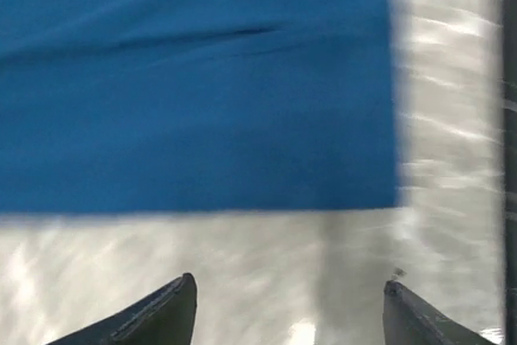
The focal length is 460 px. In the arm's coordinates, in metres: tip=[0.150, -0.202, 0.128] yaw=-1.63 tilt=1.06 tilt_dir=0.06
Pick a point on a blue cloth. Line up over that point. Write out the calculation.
Blue cloth: at (108, 79)
Where the gripper would land: (338, 301)
Offset right in the picture: about -0.155 m
Offset up in the picture: about 0.145 m
Picture right, in the arm's axes = (cos(yaw), sin(yaw)) = (cos(-1.63), sin(-1.63)) = (-0.059, -0.998)
Picture up, in the arm's axes = (-sin(yaw), cos(yaw)) = (0.998, -0.059)
Move = offset right * picture right + offset up * picture up = -0.155 * (-0.059, -0.998) + 0.145 * (0.998, -0.059) = (0.154, 0.146) m
Goal = tip + move = (0.150, -0.202) + (0.154, 0.146) = (0.304, -0.056) m
Distance to move = sqrt(0.154^2 + 0.146^2) = 0.212 m
Lined up before the move (within 0.02 m)? 0.212 >= 0.02, so no
